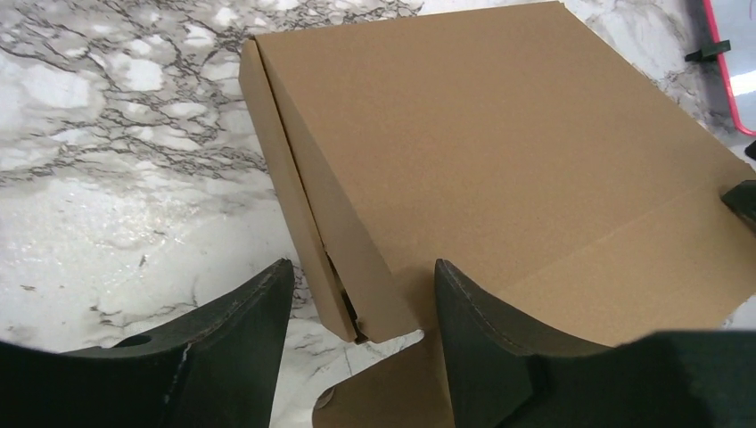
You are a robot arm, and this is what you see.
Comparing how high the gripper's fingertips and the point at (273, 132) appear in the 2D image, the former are lower.
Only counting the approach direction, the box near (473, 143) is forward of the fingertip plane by 7.6 cm.
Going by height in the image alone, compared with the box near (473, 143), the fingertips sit lower.
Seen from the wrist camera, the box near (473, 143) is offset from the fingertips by 5.5 cm right.
